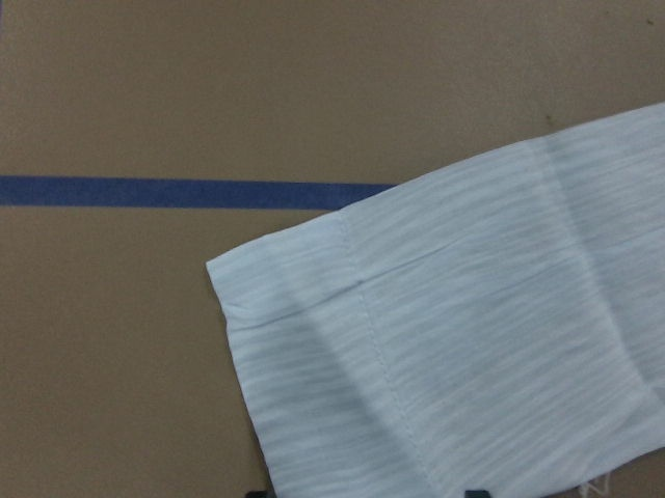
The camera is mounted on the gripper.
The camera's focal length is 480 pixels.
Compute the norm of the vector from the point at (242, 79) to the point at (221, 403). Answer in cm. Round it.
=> I get 11cm.
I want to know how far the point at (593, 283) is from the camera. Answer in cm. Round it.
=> It's about 18cm away.
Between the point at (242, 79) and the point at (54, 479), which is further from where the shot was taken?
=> The point at (242, 79) is deeper.
